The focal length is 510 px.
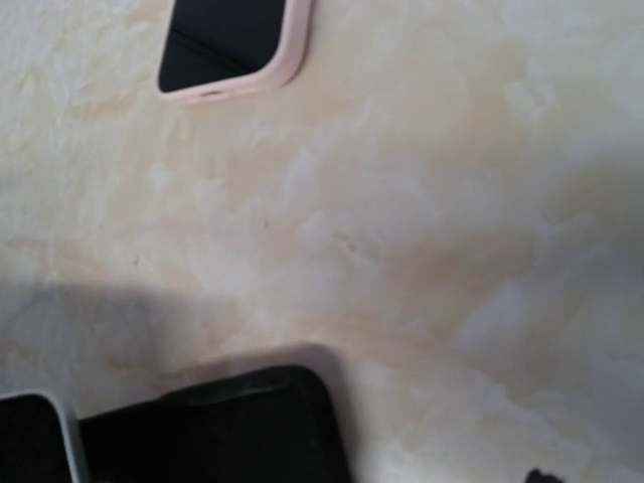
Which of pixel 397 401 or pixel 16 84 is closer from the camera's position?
pixel 397 401

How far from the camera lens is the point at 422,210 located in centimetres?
14.9

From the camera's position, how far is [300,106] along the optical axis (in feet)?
0.59

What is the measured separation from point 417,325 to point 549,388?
4.1cm

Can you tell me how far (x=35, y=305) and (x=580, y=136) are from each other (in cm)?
27.6

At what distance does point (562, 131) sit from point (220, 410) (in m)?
0.14

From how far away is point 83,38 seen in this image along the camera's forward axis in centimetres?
28.5

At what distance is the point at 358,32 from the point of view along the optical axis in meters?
0.17

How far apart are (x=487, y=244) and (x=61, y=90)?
27.0 cm

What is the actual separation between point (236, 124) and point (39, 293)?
161mm

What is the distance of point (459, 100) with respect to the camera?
0.15 m

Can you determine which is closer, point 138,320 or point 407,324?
point 407,324

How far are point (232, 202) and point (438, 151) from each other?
81 millimetres

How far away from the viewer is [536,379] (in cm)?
12.4

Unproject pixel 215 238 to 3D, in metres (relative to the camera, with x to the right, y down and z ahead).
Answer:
(-0.038, -0.001, 0.193)

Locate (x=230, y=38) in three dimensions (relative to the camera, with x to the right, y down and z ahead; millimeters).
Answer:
(-33, -78, 187)

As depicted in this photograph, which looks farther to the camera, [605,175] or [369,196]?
[369,196]

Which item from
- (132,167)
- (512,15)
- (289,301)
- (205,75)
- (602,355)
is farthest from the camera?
(132,167)

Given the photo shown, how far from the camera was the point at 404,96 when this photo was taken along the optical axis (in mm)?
158

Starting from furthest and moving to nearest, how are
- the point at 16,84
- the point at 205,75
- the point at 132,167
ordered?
the point at 16,84 > the point at 132,167 > the point at 205,75

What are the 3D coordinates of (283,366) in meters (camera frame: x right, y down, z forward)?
(-0.011, 0.040, 0.163)

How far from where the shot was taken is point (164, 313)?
0.20m

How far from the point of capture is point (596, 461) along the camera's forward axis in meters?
0.11
